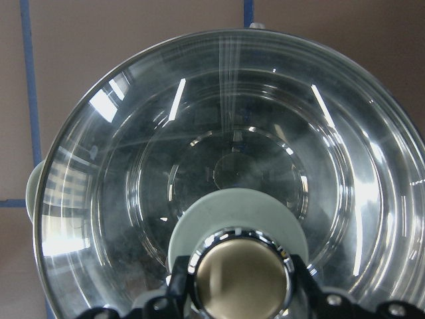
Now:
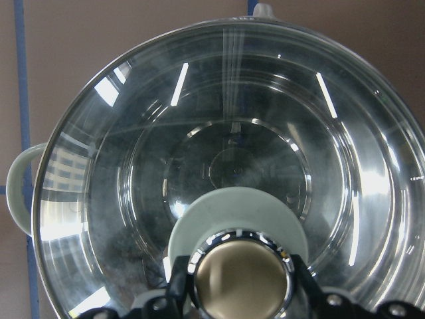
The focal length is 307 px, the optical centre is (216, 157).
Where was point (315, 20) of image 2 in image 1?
[310, 30]
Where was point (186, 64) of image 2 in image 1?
[186, 81]
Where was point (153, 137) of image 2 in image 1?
[158, 150]
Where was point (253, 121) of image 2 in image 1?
[251, 129]
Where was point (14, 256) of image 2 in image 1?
[30, 266]
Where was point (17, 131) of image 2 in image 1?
[29, 146]
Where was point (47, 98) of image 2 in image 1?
[56, 114]
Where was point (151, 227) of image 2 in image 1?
[159, 235]
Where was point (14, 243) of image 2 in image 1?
[29, 254]
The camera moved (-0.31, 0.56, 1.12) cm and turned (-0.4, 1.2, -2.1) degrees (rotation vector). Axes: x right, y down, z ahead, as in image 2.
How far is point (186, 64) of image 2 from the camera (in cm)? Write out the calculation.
Match in image 1: (186, 81)
Lens distortion: small
Without the rotation = (186, 81) rotated by (0.4, -1.2, 2.1) degrees = (182, 77)
Parallax in y = 77 - 64 = 13 px
Pixels from centre = 77 - 157 = -80 px
Depth = (focal length * move down - pixels from centre * move ahead) / parallax = (307 * 0.56 - (-80) * 1.12) / 13 = (171.92 - (-89.6)) / 13 = 261.52 / 13 = 20.1 cm
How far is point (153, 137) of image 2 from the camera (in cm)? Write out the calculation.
Match in image 1: (158, 150)
Lens distortion: small
Without the rotation = (158, 150) rotated by (0.4, -1.2, 2.1) degrees = (152, 146)
Parallax in y = 146 - 137 = 9 px, too small to triangulate
Estimated depth ~ 24.5 cm
